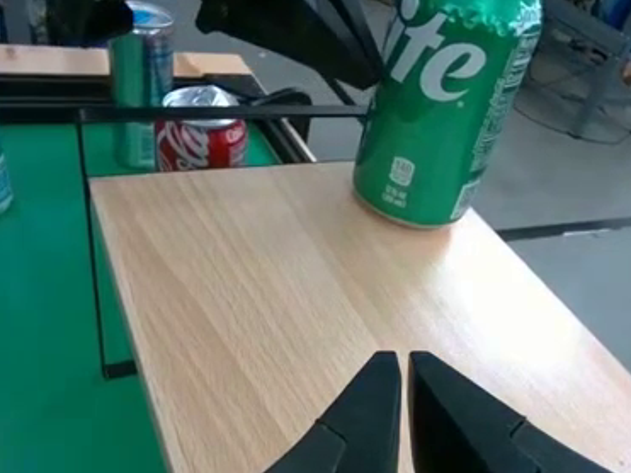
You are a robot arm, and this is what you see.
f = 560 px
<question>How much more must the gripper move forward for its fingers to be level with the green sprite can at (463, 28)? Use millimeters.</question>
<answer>The green sprite can at (463, 28) is 153 mm ahead.</answer>
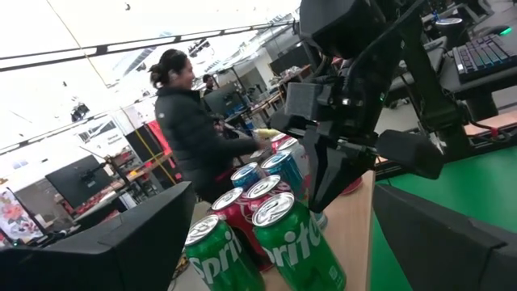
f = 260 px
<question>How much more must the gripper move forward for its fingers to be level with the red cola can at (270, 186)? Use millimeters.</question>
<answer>The red cola can at (270, 186) is 214 mm ahead.</answer>
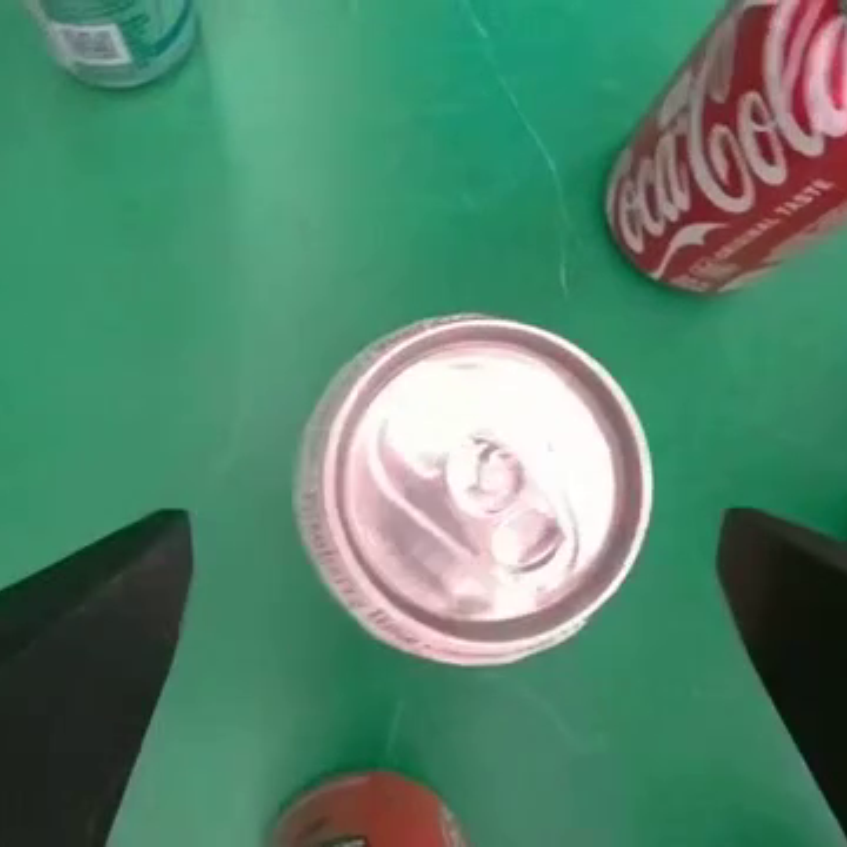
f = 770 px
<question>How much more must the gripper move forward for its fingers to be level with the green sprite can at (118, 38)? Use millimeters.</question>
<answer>The green sprite can at (118, 38) is 164 mm ahead.</answer>
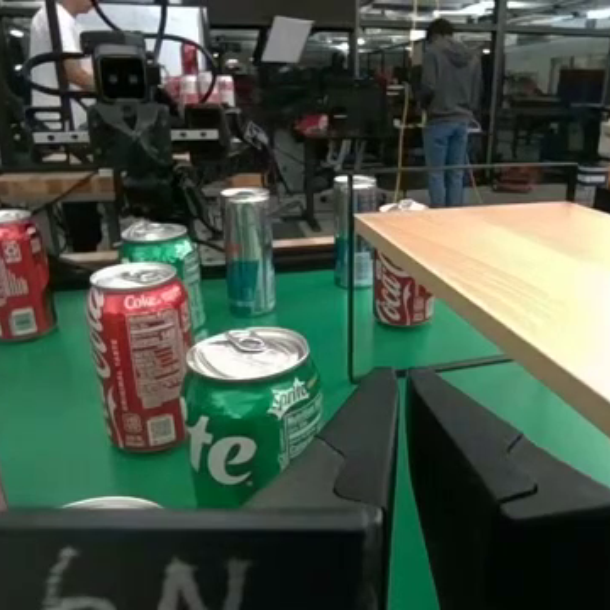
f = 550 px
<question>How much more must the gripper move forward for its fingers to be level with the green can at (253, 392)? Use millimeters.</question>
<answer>The green can at (253, 392) is 109 mm ahead.</answer>
